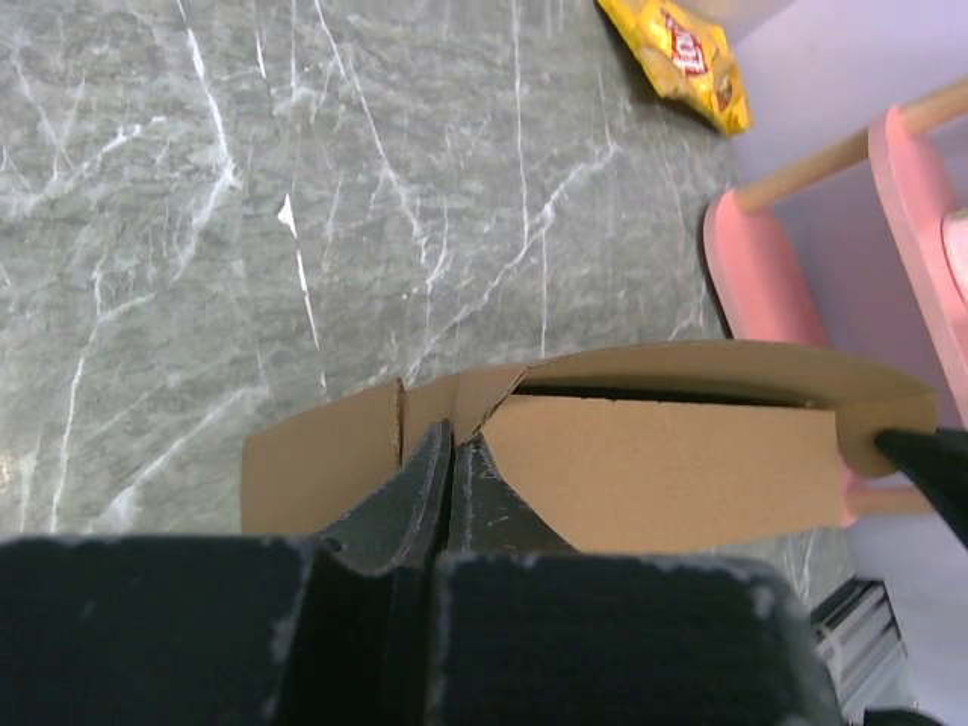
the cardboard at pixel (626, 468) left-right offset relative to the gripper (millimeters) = right: 59
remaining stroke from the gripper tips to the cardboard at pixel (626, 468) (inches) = 1
